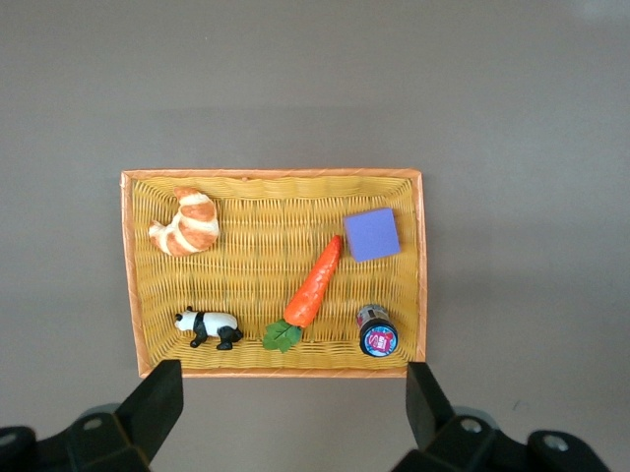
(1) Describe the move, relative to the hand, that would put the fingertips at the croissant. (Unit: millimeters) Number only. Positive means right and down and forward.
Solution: (-160, -41, 350)
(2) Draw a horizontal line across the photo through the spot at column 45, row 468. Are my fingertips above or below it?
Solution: above
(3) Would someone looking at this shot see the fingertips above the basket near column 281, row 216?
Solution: no
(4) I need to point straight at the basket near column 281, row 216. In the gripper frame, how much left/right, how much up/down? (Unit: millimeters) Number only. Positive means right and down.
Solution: (-45, -62)
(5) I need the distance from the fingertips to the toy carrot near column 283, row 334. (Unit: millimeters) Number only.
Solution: 383
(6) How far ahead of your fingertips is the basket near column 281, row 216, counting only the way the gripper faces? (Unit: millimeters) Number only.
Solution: 402
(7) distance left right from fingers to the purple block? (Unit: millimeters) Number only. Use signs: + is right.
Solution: 78
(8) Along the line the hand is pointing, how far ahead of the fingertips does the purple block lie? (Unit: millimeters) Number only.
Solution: 338
